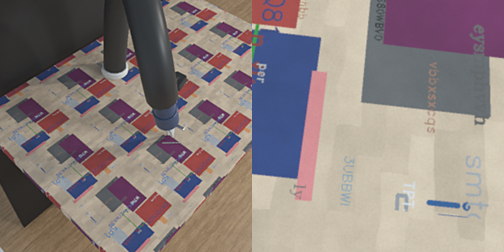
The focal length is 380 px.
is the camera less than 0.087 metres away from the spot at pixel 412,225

No

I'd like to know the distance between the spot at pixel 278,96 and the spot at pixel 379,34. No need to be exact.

Approximately 0.06 metres

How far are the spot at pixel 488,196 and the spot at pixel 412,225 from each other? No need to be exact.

Approximately 0.04 metres

